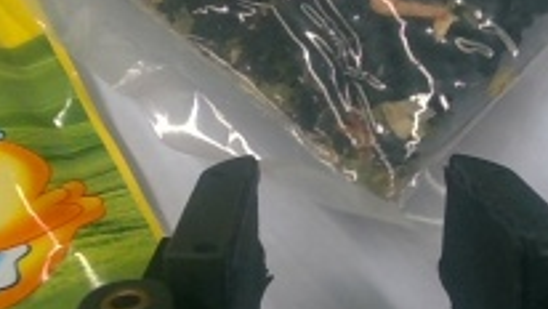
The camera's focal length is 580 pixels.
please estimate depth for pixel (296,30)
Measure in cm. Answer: roughly 14.8 centimeters
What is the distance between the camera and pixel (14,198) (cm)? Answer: roughly 13.0 centimeters
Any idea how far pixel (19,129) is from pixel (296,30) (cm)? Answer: roughly 7.2 centimeters
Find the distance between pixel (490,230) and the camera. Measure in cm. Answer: roughly 7.7 centimeters
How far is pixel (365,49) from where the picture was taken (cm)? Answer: roughly 14.2 centimeters
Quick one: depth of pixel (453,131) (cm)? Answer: roughly 13.5 centimeters
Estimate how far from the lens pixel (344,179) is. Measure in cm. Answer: roughly 14.4 centimeters
